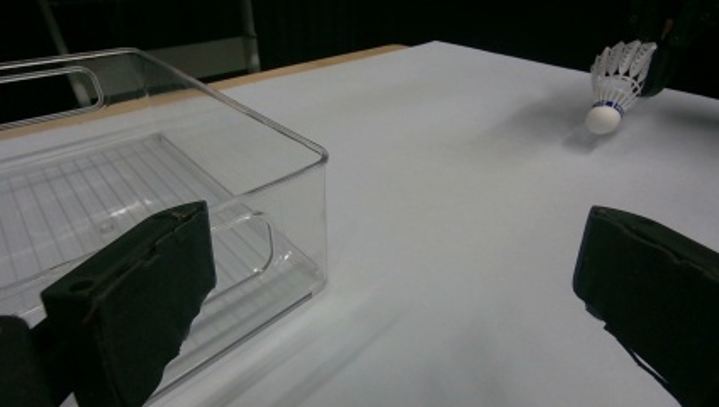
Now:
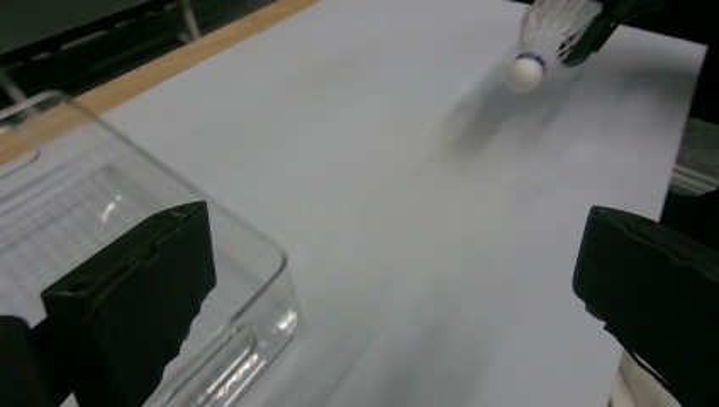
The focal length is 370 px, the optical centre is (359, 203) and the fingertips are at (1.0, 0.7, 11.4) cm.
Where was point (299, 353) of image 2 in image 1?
[316, 313]
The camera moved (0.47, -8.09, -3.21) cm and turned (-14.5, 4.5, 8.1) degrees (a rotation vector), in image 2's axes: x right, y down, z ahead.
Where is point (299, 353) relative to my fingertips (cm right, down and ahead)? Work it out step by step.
Same point in image 1: (316, 313)
Lens distortion: small
With the camera's turn undone = (316, 313) rotated by (14.5, -4.5, -8.1) degrees = (298, 224)
Parallax in y = 224 - 353 = -129 px
Pixels from centre = 224 - 203 = 21 px
Depth = (focal length × move down - pixels from centre × move ahead) / parallax = (370 × (-8.09) - 21 × (-3.21)) / (-129) = (-2993.3 - (-67.41)) / (-129) = -2925.89 / (-129) = 22.7 cm
Right of the camera = (x - centre x) × depth / focal length = (299 - 359) × 22.7 / 370 = -3.7 cm
Down from the camera = (y - centre y) × depth / focal length = (353 - 203) × 22.7 / 370 = 9.2 cm
Offset = (right, down, depth) - fingertips = (-3.7, 9.2, 22.7) - (1.0, 0.7, 11.4) = (-4.7, 8.5, 11.3) cm
Between the fingers? no
